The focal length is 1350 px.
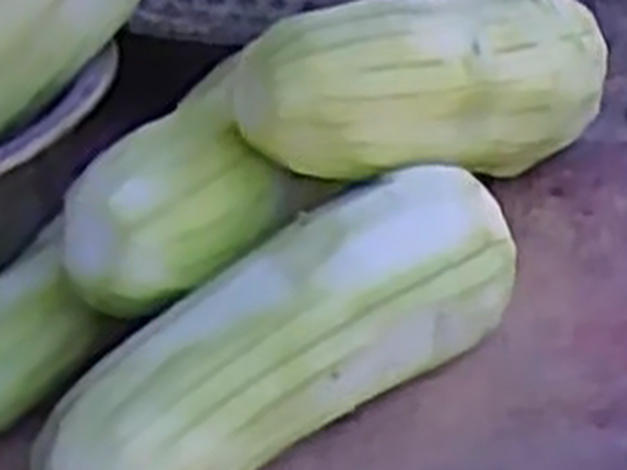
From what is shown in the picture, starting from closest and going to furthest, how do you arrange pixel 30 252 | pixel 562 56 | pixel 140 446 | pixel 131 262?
pixel 140 446 < pixel 131 262 < pixel 30 252 < pixel 562 56

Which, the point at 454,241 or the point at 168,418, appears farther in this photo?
the point at 454,241

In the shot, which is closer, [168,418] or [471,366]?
[168,418]

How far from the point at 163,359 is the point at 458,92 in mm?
175

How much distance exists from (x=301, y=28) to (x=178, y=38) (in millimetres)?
217

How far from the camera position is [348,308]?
492 mm

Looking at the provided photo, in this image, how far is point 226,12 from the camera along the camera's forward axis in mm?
708

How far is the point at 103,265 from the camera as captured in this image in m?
0.493

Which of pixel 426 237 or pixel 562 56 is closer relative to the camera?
pixel 426 237

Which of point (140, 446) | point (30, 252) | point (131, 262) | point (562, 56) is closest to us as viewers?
point (140, 446)

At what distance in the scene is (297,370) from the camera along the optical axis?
47.8 centimetres

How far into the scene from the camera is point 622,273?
613 millimetres

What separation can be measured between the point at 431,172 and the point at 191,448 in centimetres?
16.3

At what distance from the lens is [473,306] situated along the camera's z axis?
0.533 meters

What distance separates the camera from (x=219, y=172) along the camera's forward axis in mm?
523

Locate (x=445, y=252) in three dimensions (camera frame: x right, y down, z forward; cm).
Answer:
(5.1, 0.7, 52.5)

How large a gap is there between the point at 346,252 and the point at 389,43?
3.41 inches

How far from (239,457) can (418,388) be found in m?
0.106

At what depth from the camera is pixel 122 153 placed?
51.2cm

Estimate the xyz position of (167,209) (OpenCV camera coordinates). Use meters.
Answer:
(-0.052, -0.009, 0.498)

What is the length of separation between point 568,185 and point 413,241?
0.648 feet

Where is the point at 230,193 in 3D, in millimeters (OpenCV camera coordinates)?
(-31, -16, 520)

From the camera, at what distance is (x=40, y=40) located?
52.7 centimetres
